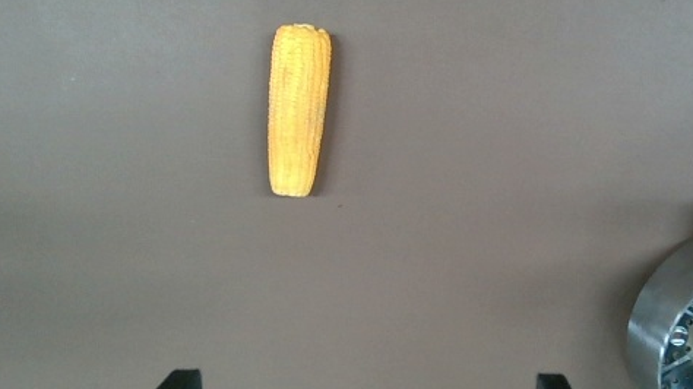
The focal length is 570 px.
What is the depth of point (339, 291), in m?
0.569
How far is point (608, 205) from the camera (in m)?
0.558
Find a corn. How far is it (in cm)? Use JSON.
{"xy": [298, 82], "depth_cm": 49.6}
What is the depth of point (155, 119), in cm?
53.8
